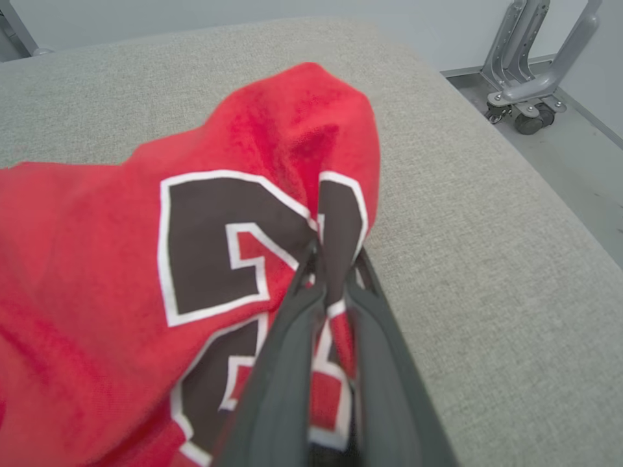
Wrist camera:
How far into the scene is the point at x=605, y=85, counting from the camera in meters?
0.629 m.
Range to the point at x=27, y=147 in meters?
0.188 m.
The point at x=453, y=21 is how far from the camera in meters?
0.676 m.
